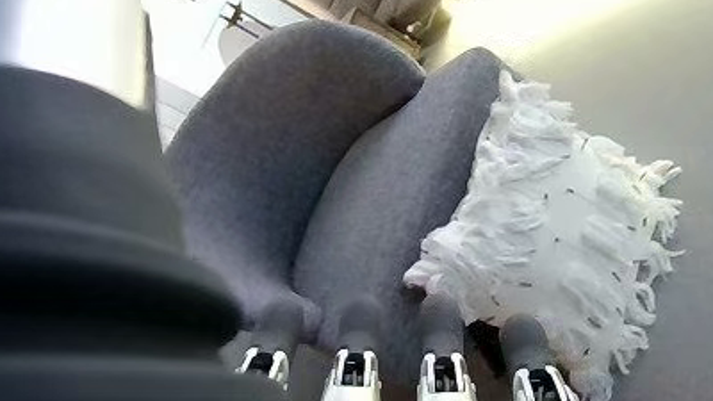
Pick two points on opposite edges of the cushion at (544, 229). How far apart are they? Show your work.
Physical size ≈ 33.4 cm
Endpoints: (470, 184), (653, 297)
Size in the image = sqrt((653 - 470)^2 + (297 - 184)^2) = 215 px
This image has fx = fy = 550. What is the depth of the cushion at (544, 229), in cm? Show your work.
Depth = focal length * physical size / size in the image = 550 * 33.4 / 215 = 85.4 cm
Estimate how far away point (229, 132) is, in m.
1.335
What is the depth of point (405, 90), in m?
1.135
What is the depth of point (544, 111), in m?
0.846
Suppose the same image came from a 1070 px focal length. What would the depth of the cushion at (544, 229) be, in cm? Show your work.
Depth = focal length * physical size / size in the image = 1070 * 33.4 / 215 = 166.2 cm
